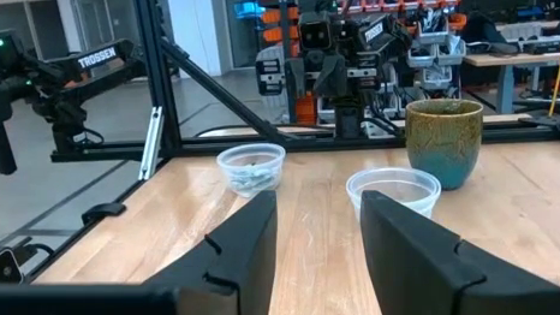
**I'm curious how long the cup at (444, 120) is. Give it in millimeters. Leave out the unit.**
129

